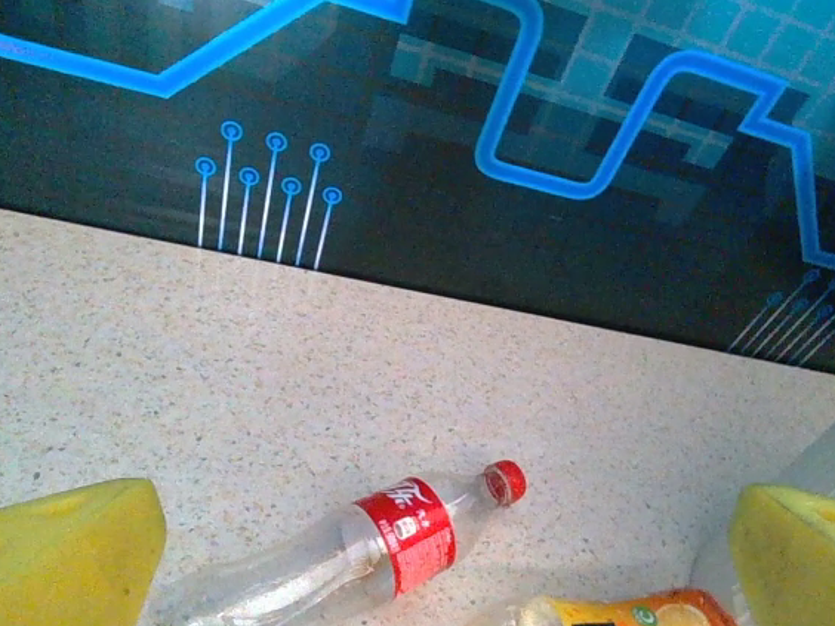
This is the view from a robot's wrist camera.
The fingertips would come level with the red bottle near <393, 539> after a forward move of 16.3 cm.
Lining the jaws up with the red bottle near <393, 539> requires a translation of 2.9 cm to the left and 19.8 cm down.
